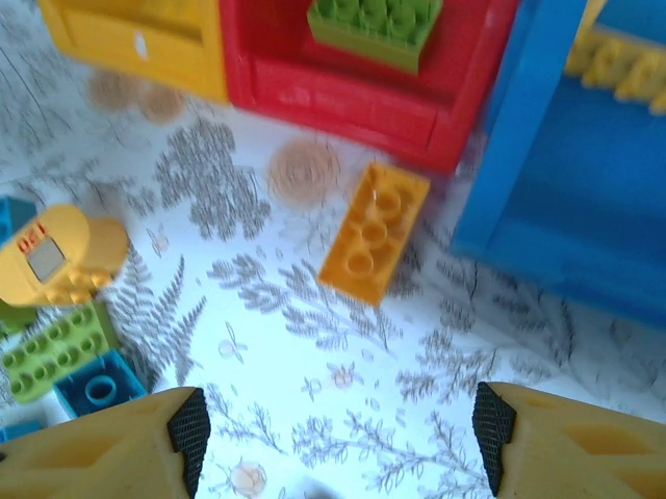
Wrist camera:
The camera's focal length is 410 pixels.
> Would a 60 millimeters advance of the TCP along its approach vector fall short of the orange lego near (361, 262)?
yes
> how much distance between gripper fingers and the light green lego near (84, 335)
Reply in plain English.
The light green lego near (84, 335) sits 193 millimeters from the gripper's fingertips.
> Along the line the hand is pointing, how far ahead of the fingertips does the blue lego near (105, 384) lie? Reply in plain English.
Looking down the gripper's axis, the fingertips are behind the blue lego near (105, 384) by 92 millimeters.
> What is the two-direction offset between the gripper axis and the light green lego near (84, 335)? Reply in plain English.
The sideways and vertical offset from the gripper's axis to the light green lego near (84, 335) is 140 millimeters to the left and 66 millimeters down.
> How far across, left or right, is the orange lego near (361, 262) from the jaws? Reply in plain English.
In the left-right direction, the orange lego near (361, 262) is displaced from the claw by 12 millimeters to the right.
